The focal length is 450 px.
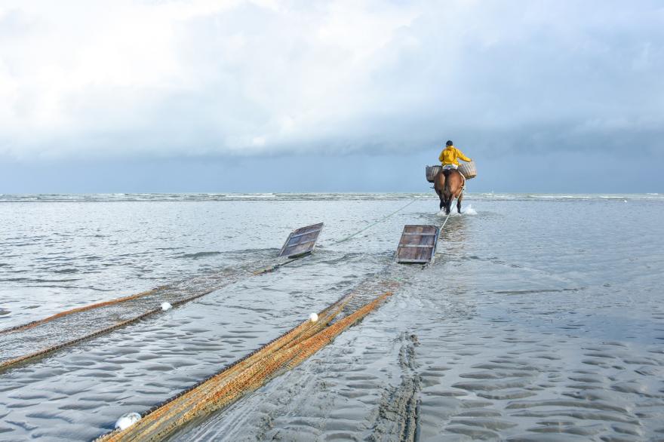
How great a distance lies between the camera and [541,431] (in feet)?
10.9

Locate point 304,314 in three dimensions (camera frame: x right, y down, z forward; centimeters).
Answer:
(-41, 140, 681)

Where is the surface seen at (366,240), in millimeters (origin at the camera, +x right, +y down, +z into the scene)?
(1245, 725, 16422)

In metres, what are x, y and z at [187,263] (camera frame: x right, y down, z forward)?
(-3.78, 1.11, 11.84)

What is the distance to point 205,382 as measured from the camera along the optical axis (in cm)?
412

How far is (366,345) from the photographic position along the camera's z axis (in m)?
5.29

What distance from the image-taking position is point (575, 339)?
545 cm

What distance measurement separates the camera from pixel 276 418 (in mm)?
3490

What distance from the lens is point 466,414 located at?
359 cm

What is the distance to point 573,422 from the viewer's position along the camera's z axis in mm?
3449

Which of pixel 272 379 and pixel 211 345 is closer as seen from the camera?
pixel 272 379

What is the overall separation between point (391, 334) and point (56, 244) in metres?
14.7

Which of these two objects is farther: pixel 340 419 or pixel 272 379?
pixel 272 379

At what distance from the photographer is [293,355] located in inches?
191

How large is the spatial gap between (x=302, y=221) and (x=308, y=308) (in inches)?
780

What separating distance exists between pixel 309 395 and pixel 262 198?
216 feet

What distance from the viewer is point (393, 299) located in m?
7.70

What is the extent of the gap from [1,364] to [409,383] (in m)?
4.16

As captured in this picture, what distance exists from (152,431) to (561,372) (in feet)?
12.2

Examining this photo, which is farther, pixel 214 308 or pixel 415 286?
pixel 415 286

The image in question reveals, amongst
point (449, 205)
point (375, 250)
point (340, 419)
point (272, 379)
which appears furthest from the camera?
point (449, 205)

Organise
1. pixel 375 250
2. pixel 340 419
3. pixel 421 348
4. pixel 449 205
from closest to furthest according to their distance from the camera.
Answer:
pixel 340 419 < pixel 421 348 < pixel 375 250 < pixel 449 205

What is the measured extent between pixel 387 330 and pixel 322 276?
13.7 feet
